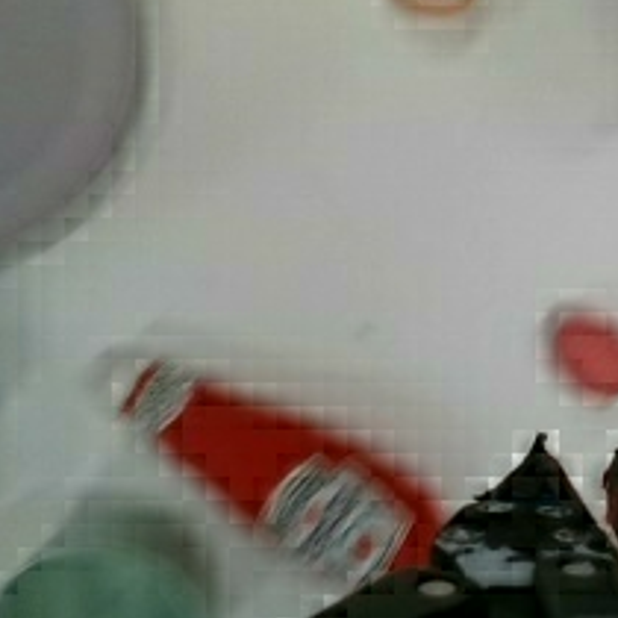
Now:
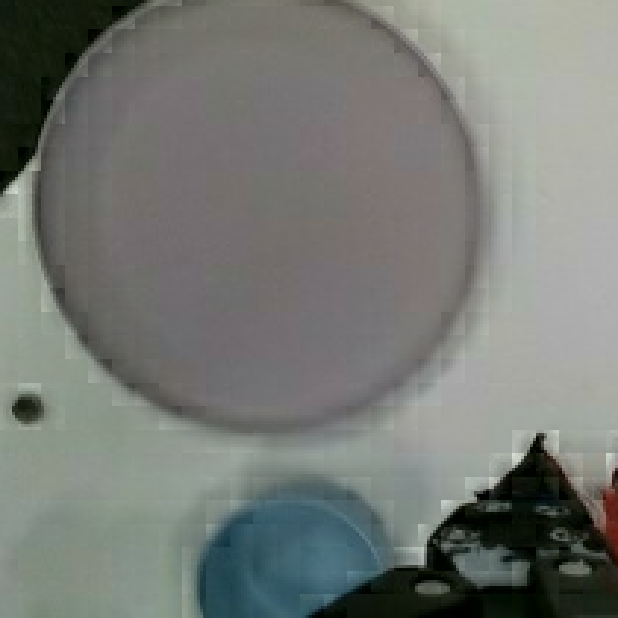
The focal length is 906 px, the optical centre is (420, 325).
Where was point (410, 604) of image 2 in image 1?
on the gripper
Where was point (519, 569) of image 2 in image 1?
on the gripper
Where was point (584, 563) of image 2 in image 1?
on the gripper
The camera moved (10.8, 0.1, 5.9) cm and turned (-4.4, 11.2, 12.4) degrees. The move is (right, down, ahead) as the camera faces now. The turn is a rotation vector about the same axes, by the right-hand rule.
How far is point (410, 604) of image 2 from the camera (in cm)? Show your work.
Match in image 1: it moves with the camera, so can't triangulate
Depth by eye: about 10.4 cm
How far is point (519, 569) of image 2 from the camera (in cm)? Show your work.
Match in image 1: it moves with the camera, so can't triangulate
Depth by eye: about 11.5 cm
